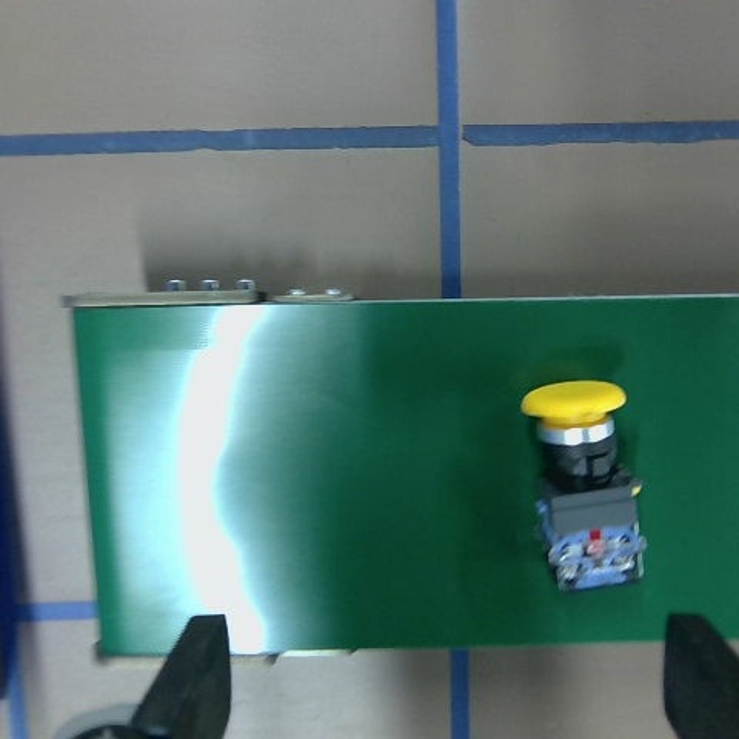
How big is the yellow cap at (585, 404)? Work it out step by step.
Real span ~ 4.0 cm
Opposite edges: (522, 404), (624, 404)
Span in pixels = 624 - 522 = 102 px
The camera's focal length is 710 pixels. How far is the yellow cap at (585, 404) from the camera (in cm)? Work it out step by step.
Depth = focal length * real span / span in pixels = 710 * 4.0 / 102 = 27.8 cm
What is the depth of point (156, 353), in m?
0.294
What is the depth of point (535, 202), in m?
0.362
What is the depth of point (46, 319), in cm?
36.4
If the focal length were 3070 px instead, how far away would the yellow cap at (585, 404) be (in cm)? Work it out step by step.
Depth = focal length * real span / span in pixels = 3070 * 4.0 / 102 = 120.4 cm
